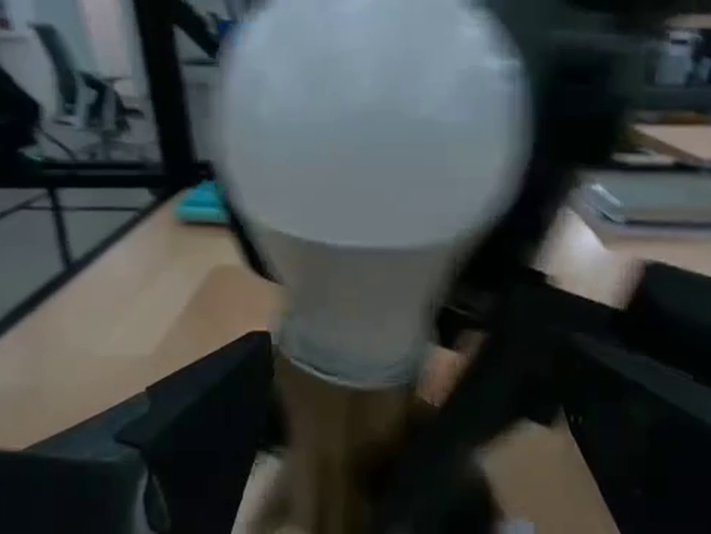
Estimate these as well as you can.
> depth of the surface at x=157, y=24
In m, please.
0.556m
> What's the camera's distance to the surface at x=270, y=205 in m?
0.098m
> Tell me how far into the scene the surface at x=212, y=505 sits, measured from the camera. In m, please.
0.079m
> Which is more close to camera, the surface at x=137, y=255 or the surface at x=14, y=24?
the surface at x=137, y=255
